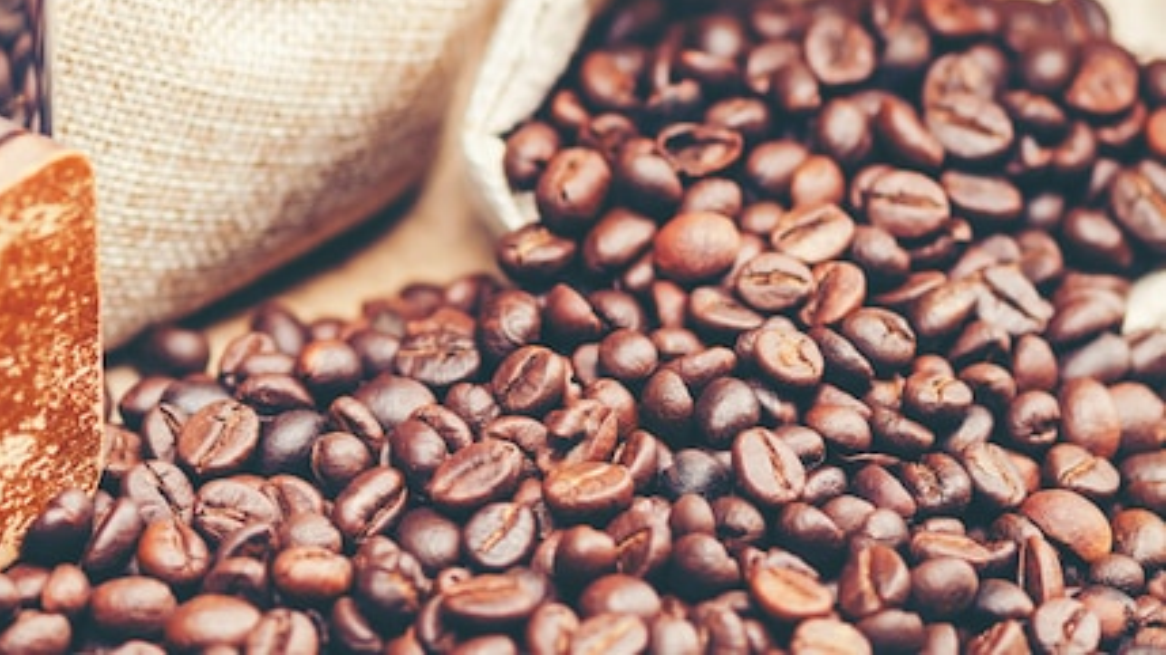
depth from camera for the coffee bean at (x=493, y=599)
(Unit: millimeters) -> I'd say 337 mm.
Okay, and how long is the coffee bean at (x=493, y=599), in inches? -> Around 0.5 in long.
